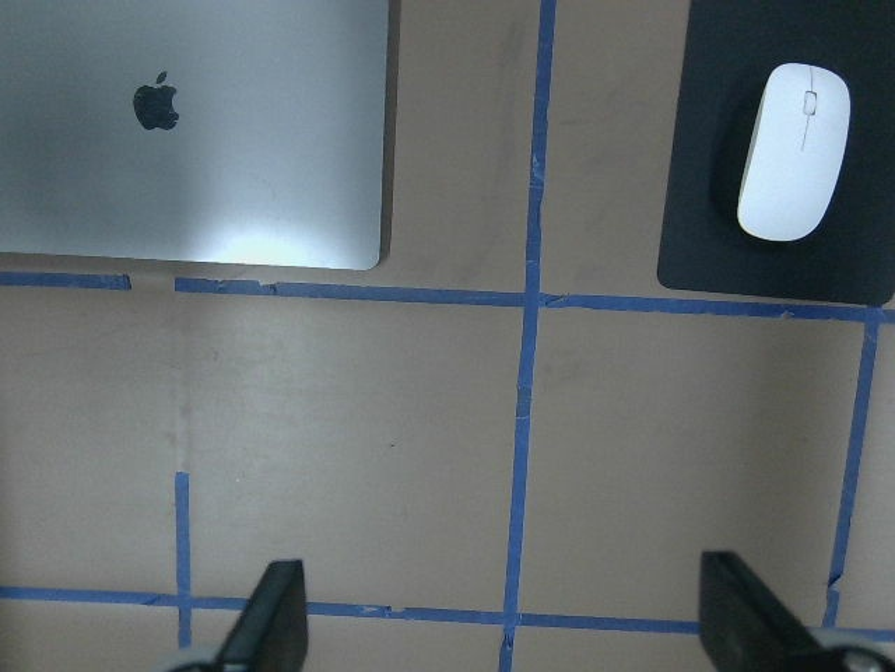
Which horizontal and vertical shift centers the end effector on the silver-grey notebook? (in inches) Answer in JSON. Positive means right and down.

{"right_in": -7.2, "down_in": -6.1}

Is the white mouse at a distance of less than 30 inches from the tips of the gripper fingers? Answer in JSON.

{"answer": true}

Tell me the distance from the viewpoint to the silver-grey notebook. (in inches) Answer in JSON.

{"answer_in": 17.1}

